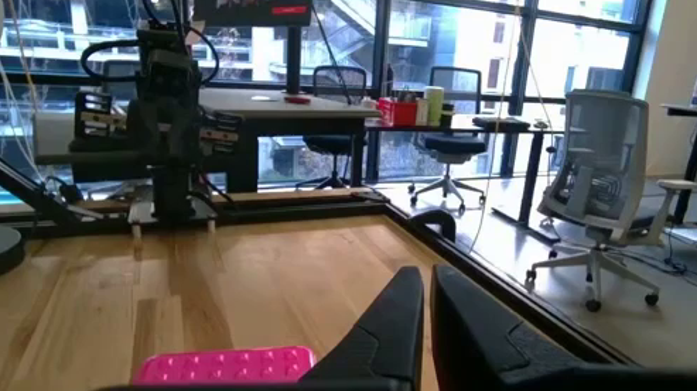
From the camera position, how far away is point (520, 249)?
283.7cm

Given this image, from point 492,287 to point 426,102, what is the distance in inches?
74.39

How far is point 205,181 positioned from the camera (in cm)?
79.3

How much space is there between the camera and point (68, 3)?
10.163 ft

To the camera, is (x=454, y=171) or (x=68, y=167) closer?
(x=68, y=167)

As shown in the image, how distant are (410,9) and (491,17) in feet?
2.620

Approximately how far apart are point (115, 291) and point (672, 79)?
5.629 m

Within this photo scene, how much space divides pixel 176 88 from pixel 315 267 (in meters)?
0.286

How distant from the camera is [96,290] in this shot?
0.539m

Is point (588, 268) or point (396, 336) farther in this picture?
point (588, 268)

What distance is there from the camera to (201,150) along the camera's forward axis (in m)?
0.604

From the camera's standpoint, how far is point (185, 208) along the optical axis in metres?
0.735

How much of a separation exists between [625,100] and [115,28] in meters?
3.131

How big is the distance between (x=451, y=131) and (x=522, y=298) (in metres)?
1.998

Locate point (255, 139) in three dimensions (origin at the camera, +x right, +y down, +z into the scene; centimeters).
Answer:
(-20.6, -12.5, 104.8)

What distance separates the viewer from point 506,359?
61mm

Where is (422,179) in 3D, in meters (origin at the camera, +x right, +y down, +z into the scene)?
(0.617, -0.127, 3.823)

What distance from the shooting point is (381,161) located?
3.748m

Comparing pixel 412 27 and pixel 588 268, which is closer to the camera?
pixel 588 268

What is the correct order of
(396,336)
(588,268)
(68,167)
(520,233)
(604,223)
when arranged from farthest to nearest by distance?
(520,233) > (588,268) > (604,223) > (68,167) > (396,336)

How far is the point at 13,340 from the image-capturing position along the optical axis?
440 millimetres

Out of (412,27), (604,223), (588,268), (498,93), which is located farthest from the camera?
(498,93)

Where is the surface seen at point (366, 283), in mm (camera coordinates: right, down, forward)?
(24, 113, 593)
